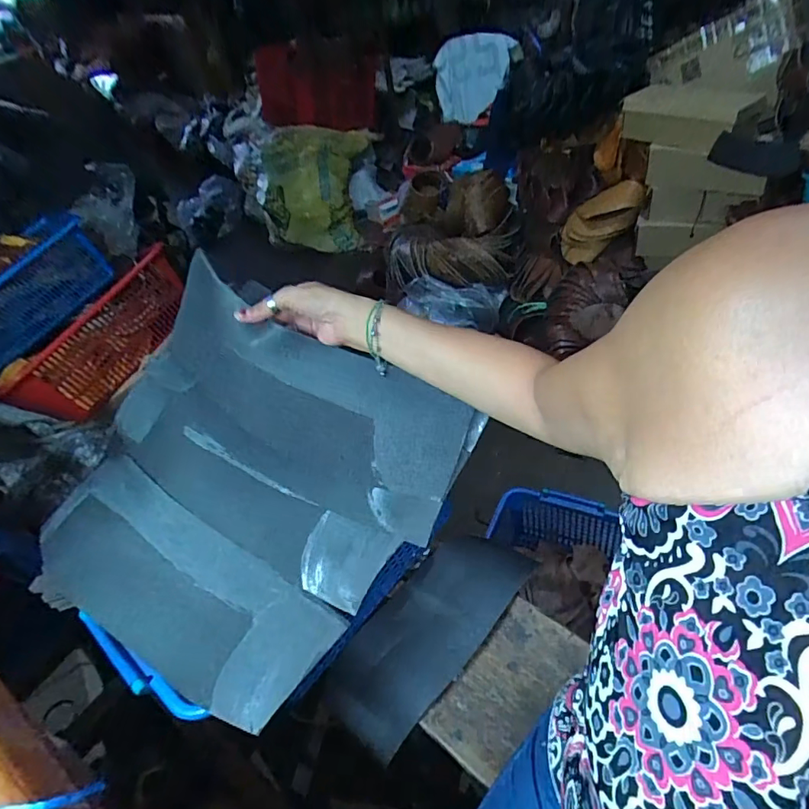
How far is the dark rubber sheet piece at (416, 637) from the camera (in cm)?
68.3
